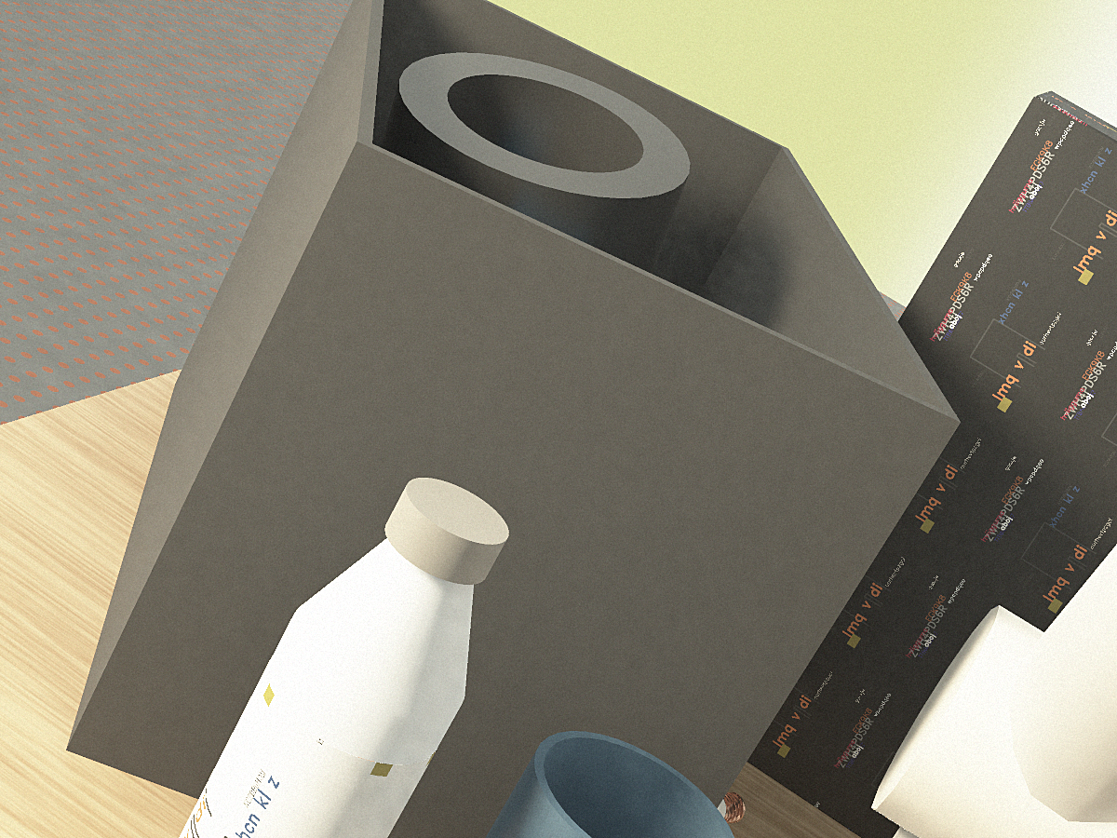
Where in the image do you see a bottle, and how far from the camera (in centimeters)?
[360,682], 50.1 centimeters

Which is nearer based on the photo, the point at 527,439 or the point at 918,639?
the point at 527,439

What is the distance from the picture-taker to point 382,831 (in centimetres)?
52.9

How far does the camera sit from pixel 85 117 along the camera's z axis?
3331 millimetres

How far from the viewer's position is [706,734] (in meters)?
0.627

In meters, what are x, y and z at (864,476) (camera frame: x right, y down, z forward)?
(0.093, 0.017, 0.593)

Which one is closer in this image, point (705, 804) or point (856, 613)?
point (705, 804)

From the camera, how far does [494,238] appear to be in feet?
1.818

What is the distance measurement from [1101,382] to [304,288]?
1.126ft

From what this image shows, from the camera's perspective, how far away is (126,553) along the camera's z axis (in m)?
0.727

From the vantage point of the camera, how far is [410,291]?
0.559m

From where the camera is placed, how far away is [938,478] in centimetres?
77.8

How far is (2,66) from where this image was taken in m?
3.357

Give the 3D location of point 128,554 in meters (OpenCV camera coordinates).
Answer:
(-0.157, 0.050, 0.711)

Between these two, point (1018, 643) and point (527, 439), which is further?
point (1018, 643)

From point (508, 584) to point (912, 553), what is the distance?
246 millimetres

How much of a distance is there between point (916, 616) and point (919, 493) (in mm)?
52

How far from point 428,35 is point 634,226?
0.594 feet
